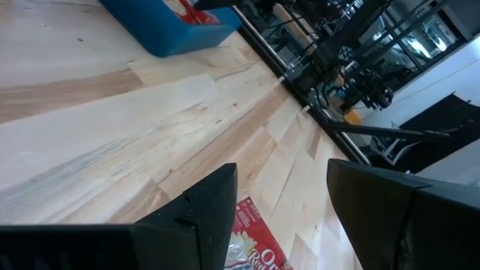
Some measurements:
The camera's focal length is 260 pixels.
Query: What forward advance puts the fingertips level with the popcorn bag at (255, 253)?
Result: 3.7 in.
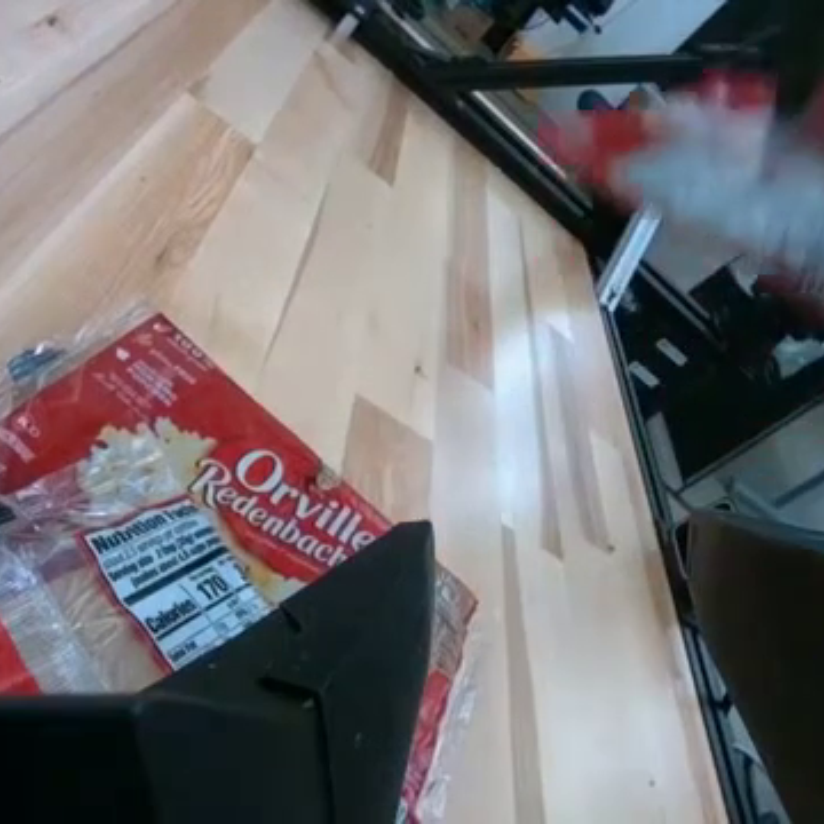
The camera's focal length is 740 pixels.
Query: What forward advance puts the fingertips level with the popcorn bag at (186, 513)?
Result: 3.4 in.
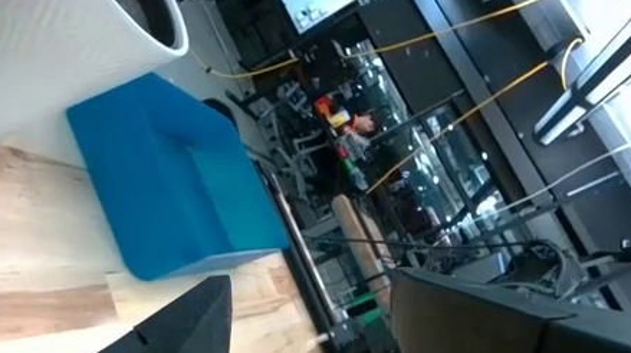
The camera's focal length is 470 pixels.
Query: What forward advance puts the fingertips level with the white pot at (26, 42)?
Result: 5.3 in.
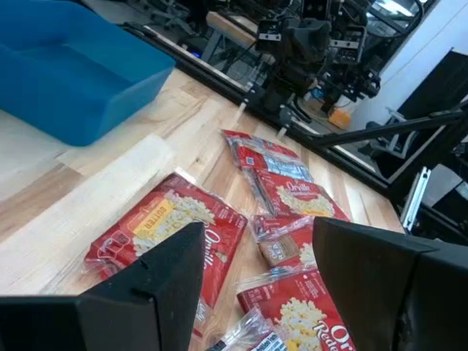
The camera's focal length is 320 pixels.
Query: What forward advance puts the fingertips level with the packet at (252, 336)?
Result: 3.6 in.
